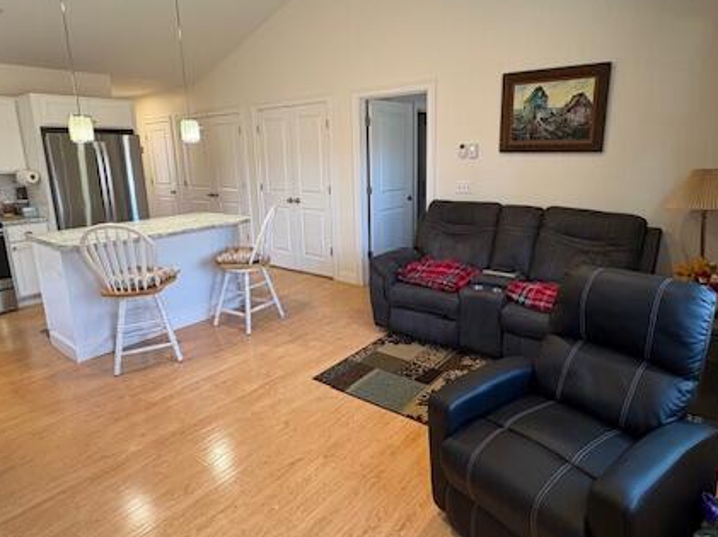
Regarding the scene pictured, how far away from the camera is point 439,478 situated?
1.80 m

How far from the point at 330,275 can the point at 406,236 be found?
1099 mm

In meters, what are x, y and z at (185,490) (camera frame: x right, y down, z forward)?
(-0.78, 0.99, 2.09)

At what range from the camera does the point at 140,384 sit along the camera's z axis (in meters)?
3.00

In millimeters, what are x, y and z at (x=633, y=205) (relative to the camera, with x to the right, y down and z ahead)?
(1948, -455, 3195)

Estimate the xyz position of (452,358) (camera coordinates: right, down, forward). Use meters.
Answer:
(0.66, 0.62, 3.20)

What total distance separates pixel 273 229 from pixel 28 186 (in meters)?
2.64

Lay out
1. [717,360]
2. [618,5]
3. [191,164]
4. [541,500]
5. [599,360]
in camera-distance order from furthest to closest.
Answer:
[191,164] > [618,5] > [717,360] > [599,360] > [541,500]

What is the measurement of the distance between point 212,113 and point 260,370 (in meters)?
4.12

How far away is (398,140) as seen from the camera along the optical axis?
16.7 feet

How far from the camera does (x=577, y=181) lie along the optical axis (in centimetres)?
339

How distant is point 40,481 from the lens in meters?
2.15

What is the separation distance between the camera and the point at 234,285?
13.9ft

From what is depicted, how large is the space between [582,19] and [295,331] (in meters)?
3.17

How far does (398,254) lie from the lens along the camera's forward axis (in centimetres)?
372

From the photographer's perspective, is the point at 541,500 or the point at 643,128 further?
the point at 643,128

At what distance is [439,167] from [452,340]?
1.65 metres

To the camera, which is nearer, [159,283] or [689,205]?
[689,205]

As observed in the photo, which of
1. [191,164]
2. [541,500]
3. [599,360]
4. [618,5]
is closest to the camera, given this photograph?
[541,500]

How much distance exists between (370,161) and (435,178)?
2.88 feet

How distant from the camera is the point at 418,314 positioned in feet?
11.2

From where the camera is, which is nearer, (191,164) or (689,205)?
(689,205)

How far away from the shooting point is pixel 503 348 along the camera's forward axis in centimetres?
304
